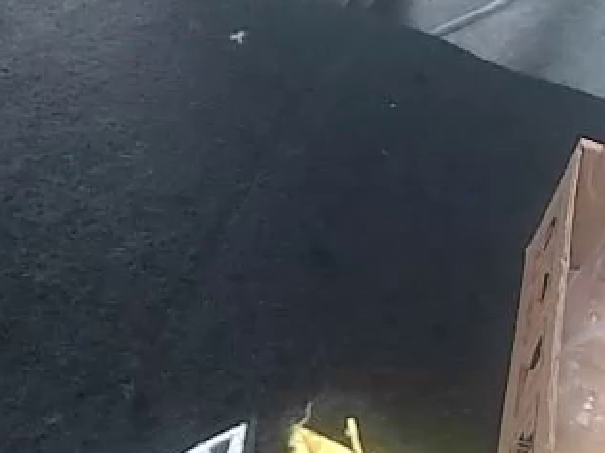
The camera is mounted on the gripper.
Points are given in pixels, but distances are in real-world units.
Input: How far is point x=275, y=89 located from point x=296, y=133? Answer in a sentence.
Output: A string stretched from point x=275, y=89 to point x=296, y=133 would measure 31 millimetres.
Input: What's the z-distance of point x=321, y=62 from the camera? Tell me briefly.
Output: The camera sees point x=321, y=62 at a depth of 414 millimetres.
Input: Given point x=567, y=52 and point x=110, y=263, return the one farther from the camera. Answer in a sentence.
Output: Out of point x=567, y=52 and point x=110, y=263, the one further from the camera is point x=567, y=52.
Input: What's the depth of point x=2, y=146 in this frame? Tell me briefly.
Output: In camera coordinates, point x=2, y=146 has a depth of 327 millimetres.
